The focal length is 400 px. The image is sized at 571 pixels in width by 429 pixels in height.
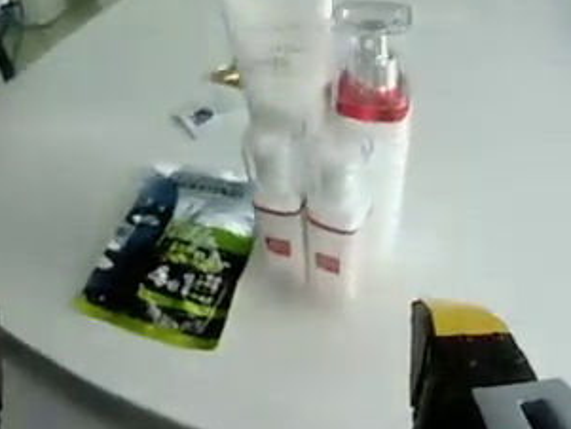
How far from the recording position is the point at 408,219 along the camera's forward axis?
11.73 inches

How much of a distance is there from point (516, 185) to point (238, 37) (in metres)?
0.261

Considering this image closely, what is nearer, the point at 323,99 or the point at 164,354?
the point at 323,99

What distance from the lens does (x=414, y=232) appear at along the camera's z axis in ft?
0.951

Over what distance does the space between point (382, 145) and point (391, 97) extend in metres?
0.025

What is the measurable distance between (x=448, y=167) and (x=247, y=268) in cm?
18.8

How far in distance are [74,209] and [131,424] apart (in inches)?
8.36

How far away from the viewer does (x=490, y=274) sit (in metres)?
0.257

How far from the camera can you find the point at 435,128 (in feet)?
1.191

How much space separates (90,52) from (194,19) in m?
0.196

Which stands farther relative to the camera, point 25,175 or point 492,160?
point 25,175

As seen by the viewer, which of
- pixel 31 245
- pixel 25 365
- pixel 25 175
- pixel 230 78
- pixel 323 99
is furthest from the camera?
pixel 230 78

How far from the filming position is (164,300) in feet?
0.879

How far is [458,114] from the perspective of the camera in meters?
0.371

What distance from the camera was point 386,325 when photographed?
0.804ft

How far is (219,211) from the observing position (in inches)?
12.51

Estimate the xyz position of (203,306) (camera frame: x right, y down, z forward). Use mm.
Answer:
(-52, 63, 263)

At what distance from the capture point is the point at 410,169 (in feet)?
1.088

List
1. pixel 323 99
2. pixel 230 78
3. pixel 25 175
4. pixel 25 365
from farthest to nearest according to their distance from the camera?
pixel 230 78, pixel 25 175, pixel 25 365, pixel 323 99

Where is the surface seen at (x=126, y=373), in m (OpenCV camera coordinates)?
(-0.097, 0.108, 0.234)

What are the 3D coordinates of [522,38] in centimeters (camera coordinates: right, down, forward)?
(35.4, -22.1, 46.4)

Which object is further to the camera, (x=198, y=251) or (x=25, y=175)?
(x=25, y=175)

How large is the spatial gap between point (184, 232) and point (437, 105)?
27.7 centimetres
